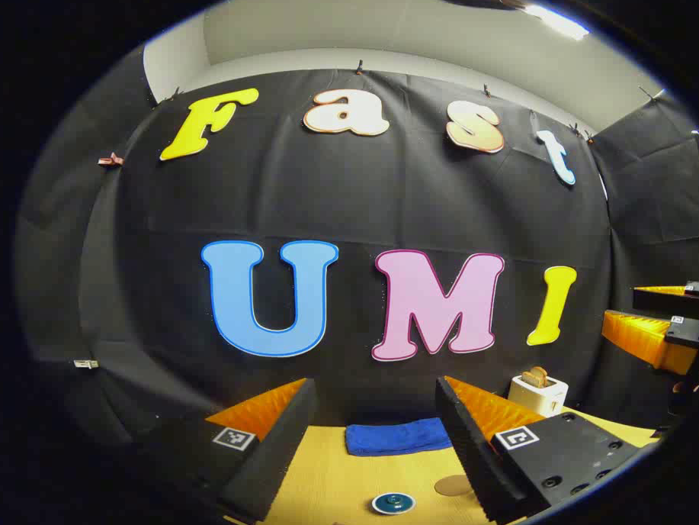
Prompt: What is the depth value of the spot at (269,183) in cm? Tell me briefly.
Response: The camera is 55.4 cm from the spot at (269,183).

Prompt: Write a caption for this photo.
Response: A gripper reaches over a wooden table in front of a black backdrop decorated with colorful letters.

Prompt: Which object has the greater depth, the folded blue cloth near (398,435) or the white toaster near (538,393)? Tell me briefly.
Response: The folded blue cloth is farther.

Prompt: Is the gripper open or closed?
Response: The gripper is open, with a wide gap between its fingers.

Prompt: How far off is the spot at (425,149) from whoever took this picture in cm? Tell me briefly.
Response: About 59.1 cm from the camera.

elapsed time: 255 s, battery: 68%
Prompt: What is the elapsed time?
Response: The elapsed time is 255 s.

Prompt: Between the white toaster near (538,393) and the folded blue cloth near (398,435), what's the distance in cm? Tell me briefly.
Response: Just about 44.1 cm.

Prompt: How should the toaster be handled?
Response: Grip it gently by its sides and keep it upright so the bread doesn't fall out.

